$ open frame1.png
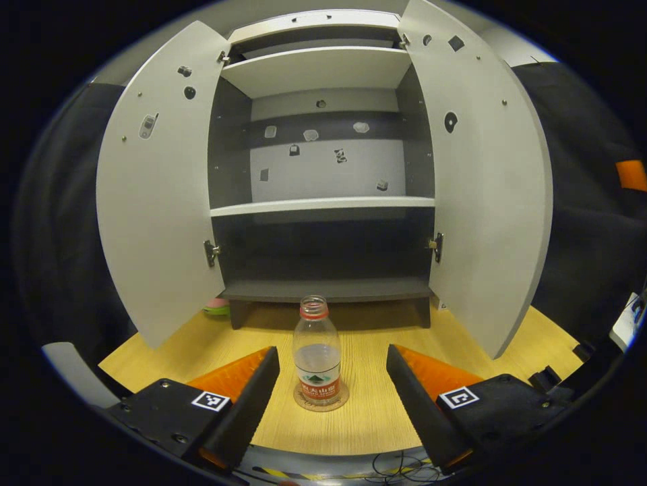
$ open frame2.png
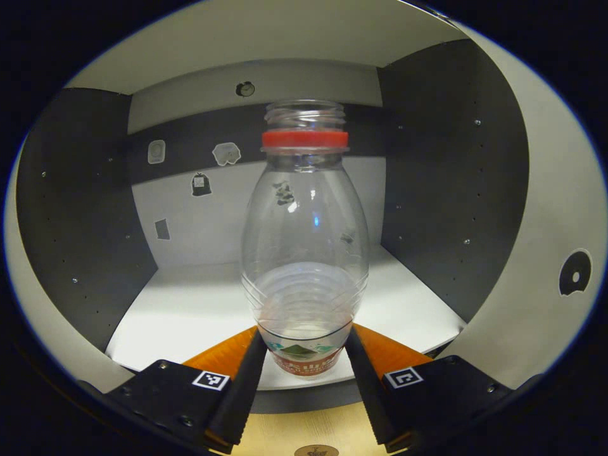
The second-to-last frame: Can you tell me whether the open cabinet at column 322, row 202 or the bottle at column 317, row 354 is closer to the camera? the bottle
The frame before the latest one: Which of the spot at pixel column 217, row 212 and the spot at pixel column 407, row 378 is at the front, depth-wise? the spot at pixel column 407, row 378
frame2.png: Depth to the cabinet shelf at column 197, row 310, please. roughly 24.4 cm
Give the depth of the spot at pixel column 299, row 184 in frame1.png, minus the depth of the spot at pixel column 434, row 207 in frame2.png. 41.1 cm
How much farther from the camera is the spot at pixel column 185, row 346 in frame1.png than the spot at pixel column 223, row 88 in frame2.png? 12.0 cm
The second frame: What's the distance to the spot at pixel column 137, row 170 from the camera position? roughly 27.1 cm
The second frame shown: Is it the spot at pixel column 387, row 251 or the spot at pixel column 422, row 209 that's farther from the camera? the spot at pixel column 387, row 251
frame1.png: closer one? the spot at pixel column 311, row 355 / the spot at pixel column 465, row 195 the spot at pixel column 311, row 355
